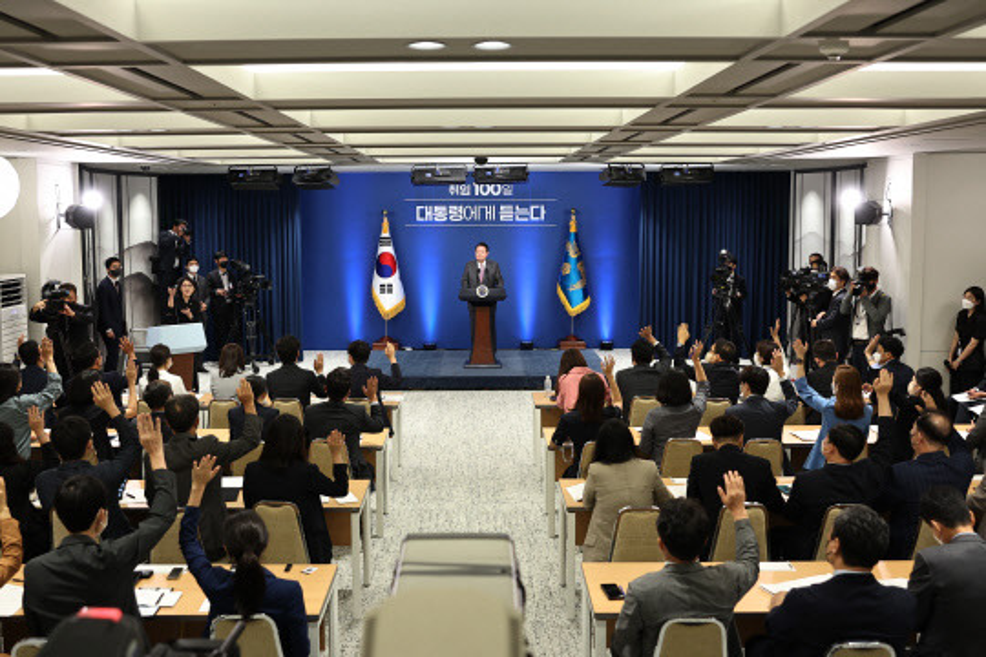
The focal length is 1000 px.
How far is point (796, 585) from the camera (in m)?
4.164
